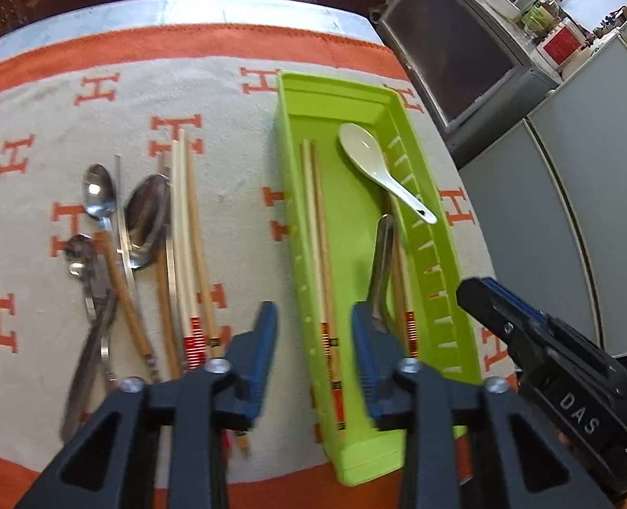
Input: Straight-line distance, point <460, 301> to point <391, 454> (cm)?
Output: 11.2
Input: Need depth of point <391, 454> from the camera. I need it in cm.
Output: 16.0
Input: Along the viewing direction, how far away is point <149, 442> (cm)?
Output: 5.2
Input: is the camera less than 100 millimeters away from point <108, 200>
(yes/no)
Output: no
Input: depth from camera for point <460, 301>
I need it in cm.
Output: 14.9
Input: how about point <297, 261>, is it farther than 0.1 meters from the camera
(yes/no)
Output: yes
